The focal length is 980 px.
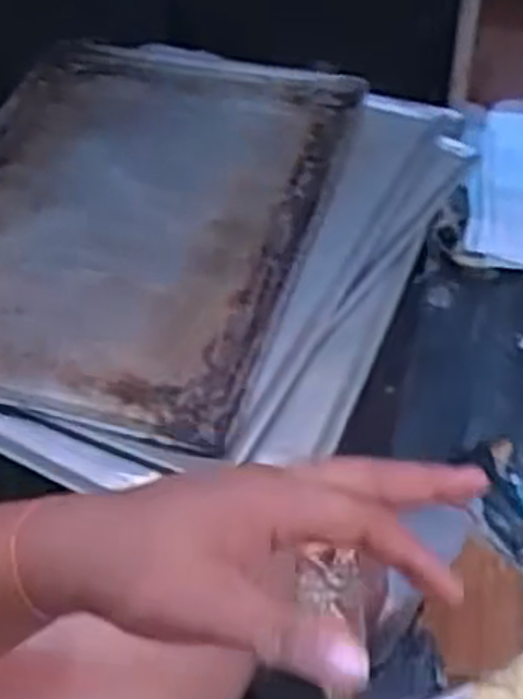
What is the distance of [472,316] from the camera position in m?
1.226

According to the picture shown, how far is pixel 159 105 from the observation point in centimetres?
96.3

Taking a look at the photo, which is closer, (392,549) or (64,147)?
(392,549)

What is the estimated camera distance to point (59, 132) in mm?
932

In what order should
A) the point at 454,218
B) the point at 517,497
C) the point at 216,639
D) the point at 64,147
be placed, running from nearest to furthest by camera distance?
the point at 216,639, the point at 64,147, the point at 517,497, the point at 454,218

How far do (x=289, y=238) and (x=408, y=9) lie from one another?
13.80 inches

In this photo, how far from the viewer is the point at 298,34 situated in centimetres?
112.4

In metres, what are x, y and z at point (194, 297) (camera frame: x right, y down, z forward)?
(-0.052, -0.040, 0.759)

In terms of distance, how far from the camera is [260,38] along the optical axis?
116.1 cm

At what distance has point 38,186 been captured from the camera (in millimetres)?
877

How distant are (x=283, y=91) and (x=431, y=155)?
0.166m

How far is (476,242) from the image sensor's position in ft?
3.953

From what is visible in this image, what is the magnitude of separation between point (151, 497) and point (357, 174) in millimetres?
533

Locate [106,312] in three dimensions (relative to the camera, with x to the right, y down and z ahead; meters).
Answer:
(-0.119, -0.029, 0.753)

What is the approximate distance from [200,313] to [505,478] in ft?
1.438

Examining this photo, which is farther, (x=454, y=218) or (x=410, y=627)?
(x=454, y=218)

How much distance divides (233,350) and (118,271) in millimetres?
133

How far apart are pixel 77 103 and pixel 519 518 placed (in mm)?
607

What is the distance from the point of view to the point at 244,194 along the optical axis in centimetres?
84.2

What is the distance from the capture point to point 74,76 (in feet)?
3.291

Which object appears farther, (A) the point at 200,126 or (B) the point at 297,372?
(A) the point at 200,126

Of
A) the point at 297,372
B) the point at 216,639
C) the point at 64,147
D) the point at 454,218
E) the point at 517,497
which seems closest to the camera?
the point at 216,639

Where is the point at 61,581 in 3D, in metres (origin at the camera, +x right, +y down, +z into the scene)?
(-0.072, 0.083, 0.354)
